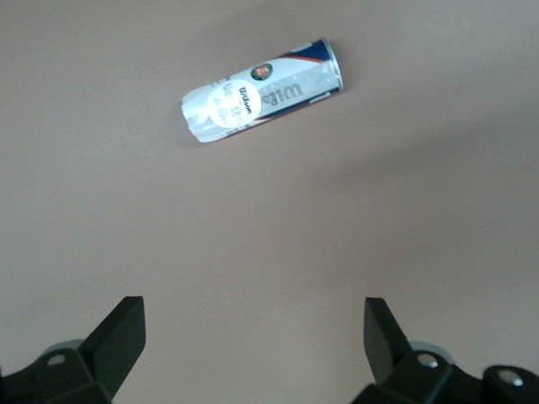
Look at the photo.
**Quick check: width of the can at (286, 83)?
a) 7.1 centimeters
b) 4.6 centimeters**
a) 7.1 centimeters

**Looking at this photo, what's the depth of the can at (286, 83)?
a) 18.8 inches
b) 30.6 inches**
a) 18.8 inches

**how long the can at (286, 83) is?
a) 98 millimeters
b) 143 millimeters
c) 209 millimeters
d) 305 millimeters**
c) 209 millimeters

